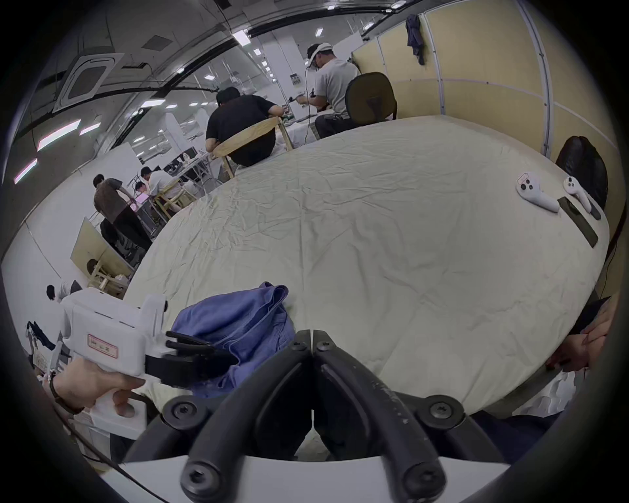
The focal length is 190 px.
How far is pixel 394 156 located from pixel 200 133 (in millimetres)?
8373

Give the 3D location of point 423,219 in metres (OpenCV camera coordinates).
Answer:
(0.196, -0.058, 0.296)

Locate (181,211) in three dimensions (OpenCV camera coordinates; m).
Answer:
(-0.924, -0.281, 1.053)

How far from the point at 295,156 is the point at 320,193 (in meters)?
0.48

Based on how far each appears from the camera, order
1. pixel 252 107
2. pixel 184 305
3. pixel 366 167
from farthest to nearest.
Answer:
pixel 252 107 > pixel 366 167 > pixel 184 305

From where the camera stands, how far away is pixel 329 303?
0.852 ft

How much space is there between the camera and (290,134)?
167.9 centimetres

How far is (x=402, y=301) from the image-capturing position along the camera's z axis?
0.22 meters

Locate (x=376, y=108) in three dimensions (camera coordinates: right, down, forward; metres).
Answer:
(0.434, -1.010, 1.008)

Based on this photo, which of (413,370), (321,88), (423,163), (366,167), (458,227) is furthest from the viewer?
(321,88)

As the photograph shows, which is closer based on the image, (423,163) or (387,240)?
(387,240)

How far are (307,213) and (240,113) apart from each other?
1087mm

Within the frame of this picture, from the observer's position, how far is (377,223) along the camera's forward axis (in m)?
0.33

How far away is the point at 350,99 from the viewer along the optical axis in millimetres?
944

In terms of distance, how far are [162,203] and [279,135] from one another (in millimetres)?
2742

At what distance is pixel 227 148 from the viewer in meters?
1.01

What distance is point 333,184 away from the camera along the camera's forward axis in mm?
490

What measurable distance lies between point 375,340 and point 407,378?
0.201 feet

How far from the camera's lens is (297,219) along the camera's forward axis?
43.1cm

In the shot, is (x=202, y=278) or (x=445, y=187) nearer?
(x=445, y=187)

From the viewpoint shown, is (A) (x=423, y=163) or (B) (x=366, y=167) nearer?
(A) (x=423, y=163)

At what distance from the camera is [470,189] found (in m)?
0.30

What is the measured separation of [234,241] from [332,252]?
0.29 metres
